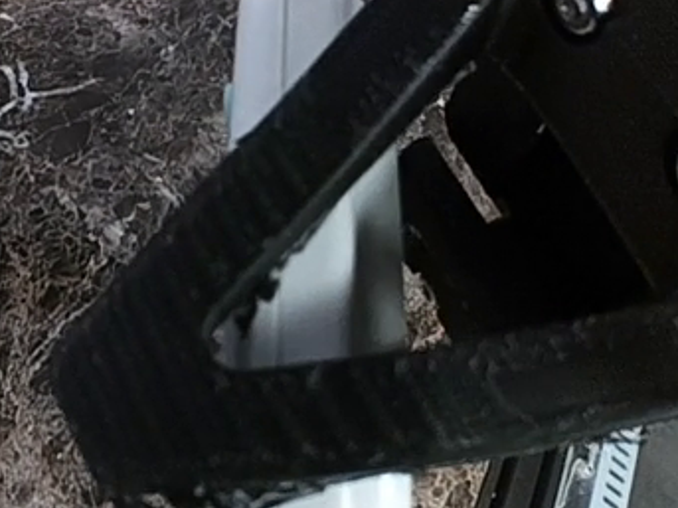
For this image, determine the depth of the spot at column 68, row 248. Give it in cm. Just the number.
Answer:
30.4
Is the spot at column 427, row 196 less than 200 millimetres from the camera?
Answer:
Yes.
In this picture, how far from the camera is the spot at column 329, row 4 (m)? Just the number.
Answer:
0.074
